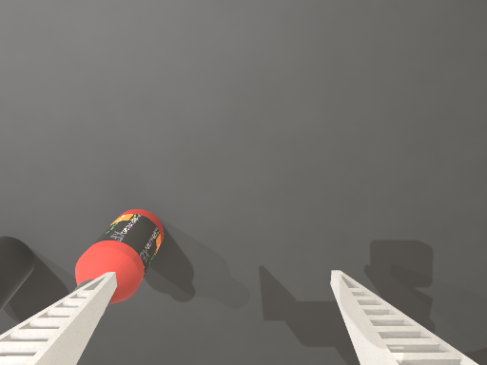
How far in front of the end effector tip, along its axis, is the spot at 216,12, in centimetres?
21.0 cm.

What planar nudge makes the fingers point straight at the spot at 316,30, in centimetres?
8.3 cm right, 14.6 cm up.

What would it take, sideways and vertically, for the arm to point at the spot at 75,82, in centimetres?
16.4 cm left, 9.7 cm up.

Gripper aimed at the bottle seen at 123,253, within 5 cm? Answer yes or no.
No.

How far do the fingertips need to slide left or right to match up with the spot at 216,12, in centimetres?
1.6 cm left.

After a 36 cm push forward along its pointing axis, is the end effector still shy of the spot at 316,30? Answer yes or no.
No.

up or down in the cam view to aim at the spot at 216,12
Up.

